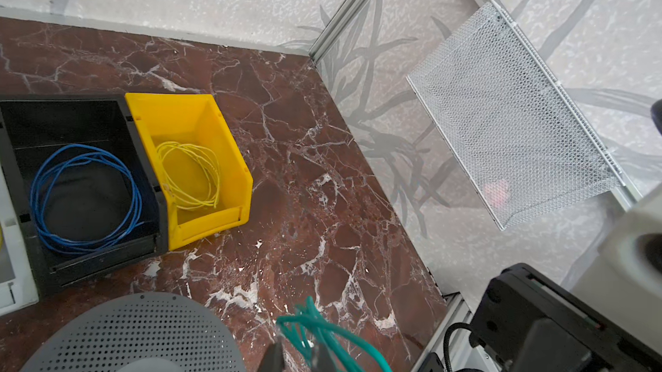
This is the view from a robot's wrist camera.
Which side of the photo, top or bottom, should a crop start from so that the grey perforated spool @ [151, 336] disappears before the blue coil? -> Bottom
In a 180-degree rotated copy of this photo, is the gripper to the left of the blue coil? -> Yes
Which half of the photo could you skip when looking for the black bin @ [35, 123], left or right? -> Right
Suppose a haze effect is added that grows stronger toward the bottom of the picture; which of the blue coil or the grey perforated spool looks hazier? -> The grey perforated spool
